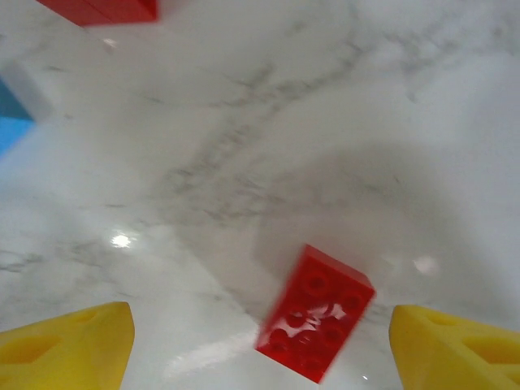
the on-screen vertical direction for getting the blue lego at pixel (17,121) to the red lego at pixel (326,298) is down
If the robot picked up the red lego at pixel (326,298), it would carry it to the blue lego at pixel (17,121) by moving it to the left in the frame.
